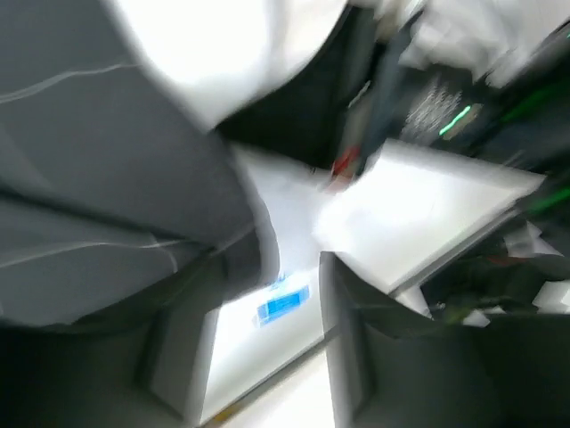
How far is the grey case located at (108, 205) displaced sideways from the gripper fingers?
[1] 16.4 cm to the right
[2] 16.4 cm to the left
[2] 16.4 cm to the left
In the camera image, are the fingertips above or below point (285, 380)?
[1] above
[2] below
[1] above
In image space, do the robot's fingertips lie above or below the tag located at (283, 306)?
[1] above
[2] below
[1] above
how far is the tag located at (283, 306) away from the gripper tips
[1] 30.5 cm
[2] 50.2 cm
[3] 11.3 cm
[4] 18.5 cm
[1] 30.5 cm
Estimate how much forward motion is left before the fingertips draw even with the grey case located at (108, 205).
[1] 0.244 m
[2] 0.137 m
[2] 0.137 m
